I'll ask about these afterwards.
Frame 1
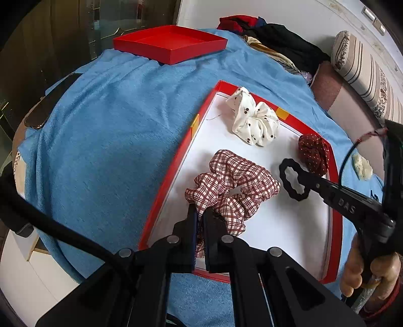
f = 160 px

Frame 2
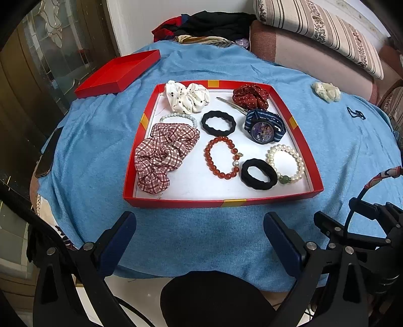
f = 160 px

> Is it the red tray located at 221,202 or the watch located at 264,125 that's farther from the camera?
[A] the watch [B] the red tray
[A]
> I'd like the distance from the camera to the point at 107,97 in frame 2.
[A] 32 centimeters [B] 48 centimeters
[A]
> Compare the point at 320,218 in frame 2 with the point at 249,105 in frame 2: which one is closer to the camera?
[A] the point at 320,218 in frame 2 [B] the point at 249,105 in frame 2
[A]
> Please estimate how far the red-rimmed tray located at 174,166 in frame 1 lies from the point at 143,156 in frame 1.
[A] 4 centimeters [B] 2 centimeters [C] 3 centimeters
[A]
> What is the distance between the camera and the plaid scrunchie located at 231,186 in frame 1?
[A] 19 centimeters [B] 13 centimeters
[B]
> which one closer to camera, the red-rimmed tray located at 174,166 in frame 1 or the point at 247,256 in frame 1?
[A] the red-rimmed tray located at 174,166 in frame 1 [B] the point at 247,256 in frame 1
[B]
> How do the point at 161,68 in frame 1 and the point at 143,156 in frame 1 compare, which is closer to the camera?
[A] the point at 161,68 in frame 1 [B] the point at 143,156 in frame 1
[B]
